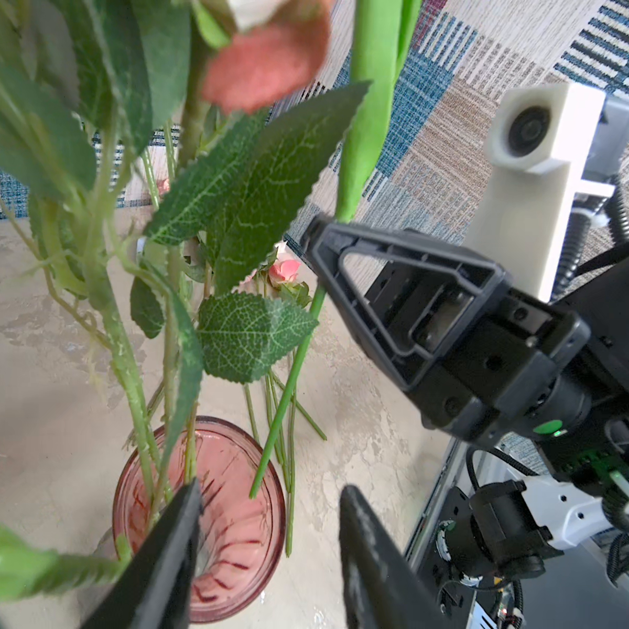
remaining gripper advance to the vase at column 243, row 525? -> 80 mm in the pointing direction.
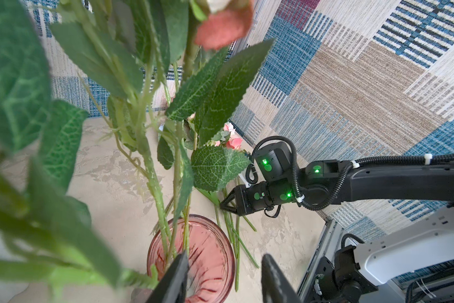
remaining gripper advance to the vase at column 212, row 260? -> 96 mm in the pointing direction.
